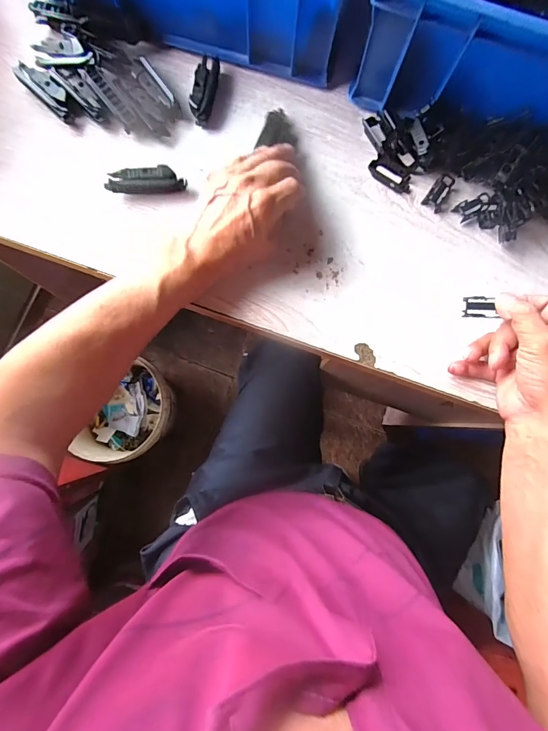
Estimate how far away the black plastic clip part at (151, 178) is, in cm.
37.8
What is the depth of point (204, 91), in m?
0.391
